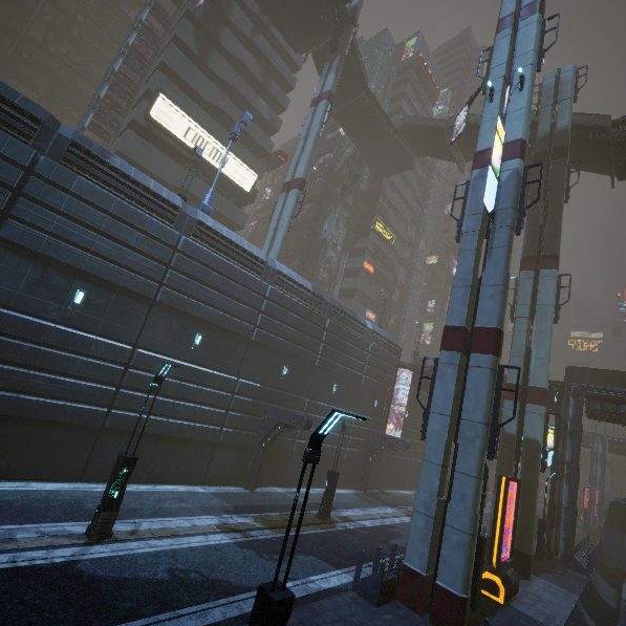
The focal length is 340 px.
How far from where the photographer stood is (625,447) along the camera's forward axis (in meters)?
43.4

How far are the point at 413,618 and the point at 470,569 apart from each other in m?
2.45

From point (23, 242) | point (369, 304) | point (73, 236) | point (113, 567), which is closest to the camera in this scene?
point (113, 567)

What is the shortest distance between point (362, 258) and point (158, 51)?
30.0 m

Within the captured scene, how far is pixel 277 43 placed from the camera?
36621 mm

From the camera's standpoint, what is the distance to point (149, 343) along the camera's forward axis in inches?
632

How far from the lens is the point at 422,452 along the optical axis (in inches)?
1424

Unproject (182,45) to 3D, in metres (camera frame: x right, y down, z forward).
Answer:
(-11.26, -23.13, 29.16)

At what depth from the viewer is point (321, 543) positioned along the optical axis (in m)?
14.8

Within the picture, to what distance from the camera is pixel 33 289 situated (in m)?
12.9

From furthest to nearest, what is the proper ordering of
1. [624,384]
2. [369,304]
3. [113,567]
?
[369,304] → [624,384] → [113,567]

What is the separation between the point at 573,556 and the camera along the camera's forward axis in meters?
22.2

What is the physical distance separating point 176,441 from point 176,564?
24.7 feet

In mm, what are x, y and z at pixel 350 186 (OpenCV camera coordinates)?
(4978, -16772, 44535)

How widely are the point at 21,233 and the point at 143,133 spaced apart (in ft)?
63.0

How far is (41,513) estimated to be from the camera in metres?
10.9

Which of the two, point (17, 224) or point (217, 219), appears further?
point (217, 219)

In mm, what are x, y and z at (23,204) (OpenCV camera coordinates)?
(-10859, -4049, 12564)

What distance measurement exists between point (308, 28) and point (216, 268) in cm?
3133

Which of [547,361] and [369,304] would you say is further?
[369,304]

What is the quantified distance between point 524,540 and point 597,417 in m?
11.8

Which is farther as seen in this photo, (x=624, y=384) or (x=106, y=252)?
(x=624, y=384)

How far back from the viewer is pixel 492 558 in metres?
14.2
